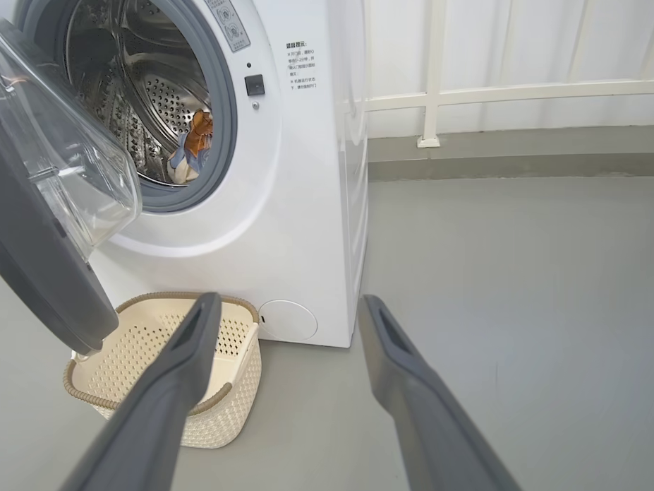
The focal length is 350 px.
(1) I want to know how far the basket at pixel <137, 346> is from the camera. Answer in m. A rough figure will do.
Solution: From the lens, the basket at pixel <137, 346> is about 0.59 m away.
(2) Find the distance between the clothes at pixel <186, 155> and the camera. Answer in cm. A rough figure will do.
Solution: The distance from the camera to the clothes at pixel <186, 155> is 56 cm.
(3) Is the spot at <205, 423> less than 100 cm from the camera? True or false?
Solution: true
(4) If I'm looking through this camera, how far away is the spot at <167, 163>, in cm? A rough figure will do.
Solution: Seen from the camera, the spot at <167, 163> lies at a depth of 61 cm.
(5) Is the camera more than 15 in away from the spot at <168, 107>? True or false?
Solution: true
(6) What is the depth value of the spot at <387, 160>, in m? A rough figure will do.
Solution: In this image, the depth of the spot at <387, 160> is roughly 1.15 m.
